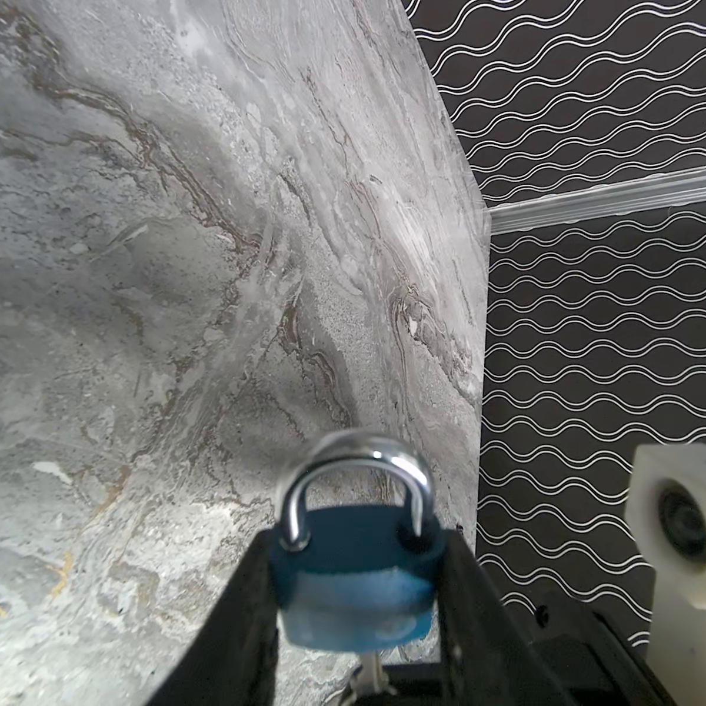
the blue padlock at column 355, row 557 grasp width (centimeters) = 3
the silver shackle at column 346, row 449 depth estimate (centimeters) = 7
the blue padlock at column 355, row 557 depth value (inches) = 3
